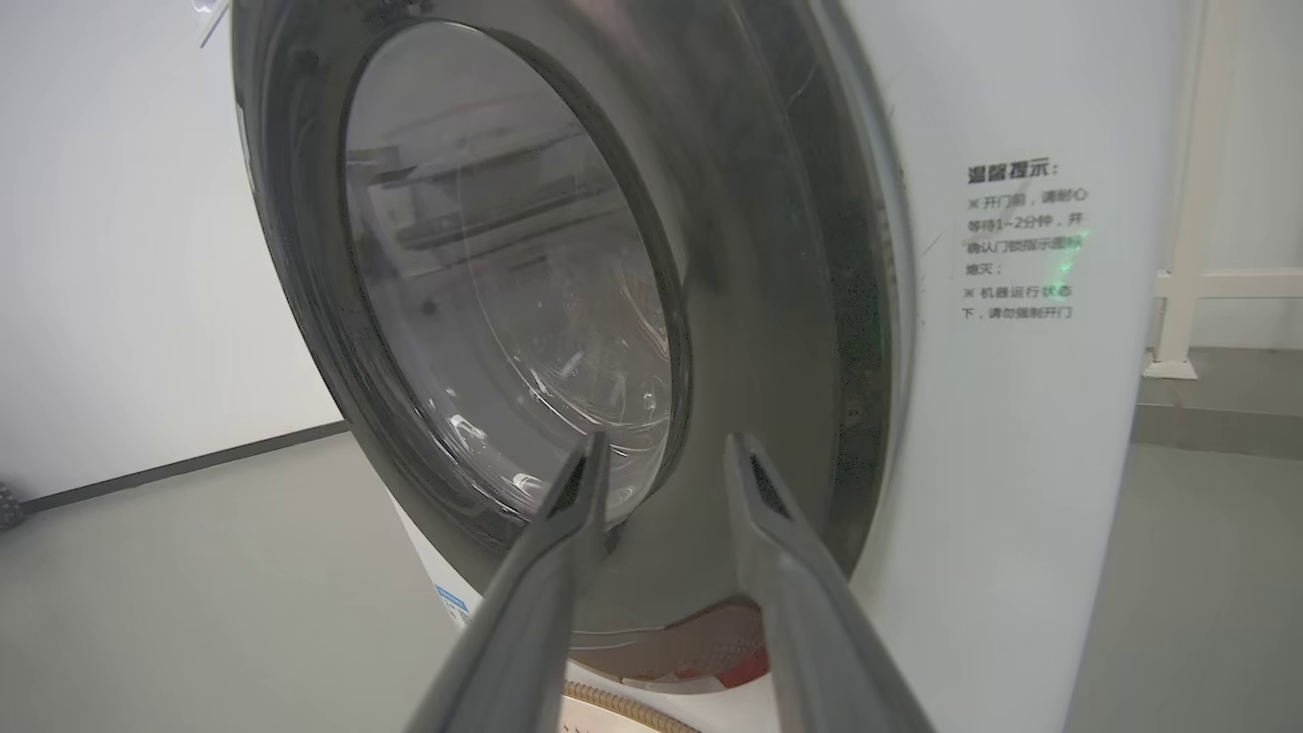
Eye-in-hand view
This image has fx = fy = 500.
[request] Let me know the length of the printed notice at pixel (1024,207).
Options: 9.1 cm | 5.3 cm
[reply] 5.3 cm
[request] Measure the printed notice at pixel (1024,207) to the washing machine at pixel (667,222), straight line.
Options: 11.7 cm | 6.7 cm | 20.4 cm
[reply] 11.7 cm
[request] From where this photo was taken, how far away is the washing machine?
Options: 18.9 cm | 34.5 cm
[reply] 18.9 cm
